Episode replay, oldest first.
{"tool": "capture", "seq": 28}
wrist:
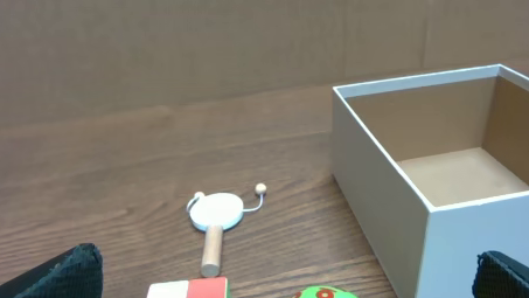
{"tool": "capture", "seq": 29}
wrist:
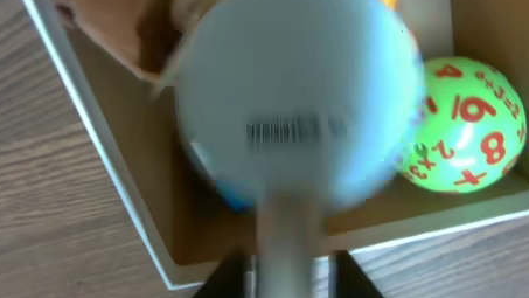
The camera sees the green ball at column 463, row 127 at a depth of 14.8 centimetres.
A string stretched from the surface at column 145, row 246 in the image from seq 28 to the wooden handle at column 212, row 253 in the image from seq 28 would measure 7.5 centimetres.
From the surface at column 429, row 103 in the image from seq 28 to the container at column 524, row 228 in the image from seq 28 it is 18.5 centimetres.
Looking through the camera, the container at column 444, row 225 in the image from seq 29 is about 16.5 centimetres away.
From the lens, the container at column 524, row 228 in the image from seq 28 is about 22.5 centimetres away.
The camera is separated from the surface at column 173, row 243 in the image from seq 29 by 19.0 centimetres.
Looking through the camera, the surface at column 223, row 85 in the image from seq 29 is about 8.1 centimetres away.
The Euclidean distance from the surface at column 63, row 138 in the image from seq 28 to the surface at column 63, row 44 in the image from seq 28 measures 13.1 centimetres.
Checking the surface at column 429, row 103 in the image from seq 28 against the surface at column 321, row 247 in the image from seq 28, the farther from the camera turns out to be the surface at column 429, row 103 in the image from seq 28.
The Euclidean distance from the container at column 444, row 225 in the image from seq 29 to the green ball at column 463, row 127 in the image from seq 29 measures 4.6 centimetres.
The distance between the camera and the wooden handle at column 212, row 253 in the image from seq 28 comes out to 31.6 centimetres.
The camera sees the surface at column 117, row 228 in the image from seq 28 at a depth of 37.8 centimetres.
